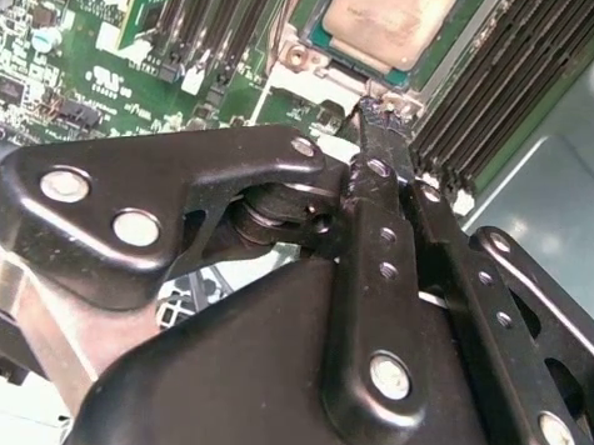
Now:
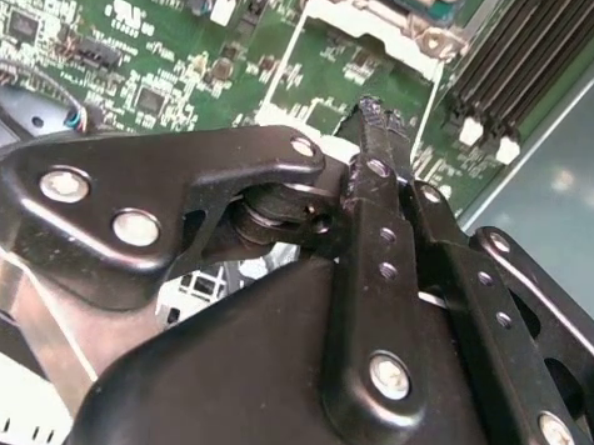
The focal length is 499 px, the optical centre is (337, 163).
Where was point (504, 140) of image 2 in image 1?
[460, 193]
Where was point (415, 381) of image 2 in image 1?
on the gripper
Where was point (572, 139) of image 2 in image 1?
[522, 194]
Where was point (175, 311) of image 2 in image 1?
hidden
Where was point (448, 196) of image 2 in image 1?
hidden
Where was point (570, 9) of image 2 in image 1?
[519, 75]
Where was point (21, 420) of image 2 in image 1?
out of view
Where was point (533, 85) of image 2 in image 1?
[487, 142]
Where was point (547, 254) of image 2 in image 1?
hidden
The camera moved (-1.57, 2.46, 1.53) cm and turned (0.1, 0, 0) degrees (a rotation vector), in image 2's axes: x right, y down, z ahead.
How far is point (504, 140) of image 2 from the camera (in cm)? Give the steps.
Match in image 1: (460, 193)
Lens distortion: small
Corrected for the turn = (460, 193) rotated by (-0.1, 0, 0) degrees = (460, 194)
Shift in y = 194 - 140 = 54 px
Pixels from centre = 194 - 163 = 31 px
Depth = (focal length * move down - pixels from centre * move ahead) / shift = (499 * 2.46 - 31 * 1.53) / 54 = (1227.54 - 47.43) / 54 = 1180.11 / 54 = 21.9 cm
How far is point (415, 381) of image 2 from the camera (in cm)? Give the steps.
Match in image 1: it moves with the camera, so can't triangulate
Depth by eye ≈ 6.3 cm
